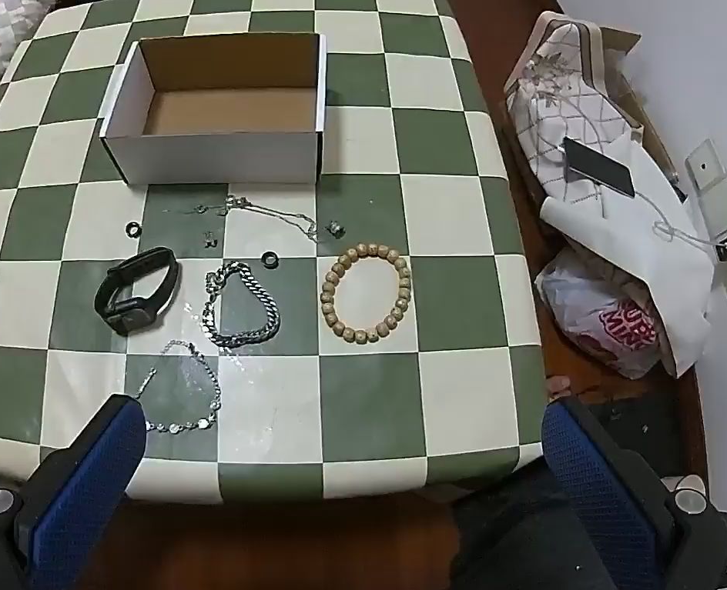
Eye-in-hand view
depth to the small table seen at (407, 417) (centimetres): 34
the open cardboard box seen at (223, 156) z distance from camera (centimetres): 35
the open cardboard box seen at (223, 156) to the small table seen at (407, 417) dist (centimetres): 24
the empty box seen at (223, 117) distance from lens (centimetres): 41
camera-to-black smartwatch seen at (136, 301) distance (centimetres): 32
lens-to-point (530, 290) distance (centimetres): 39
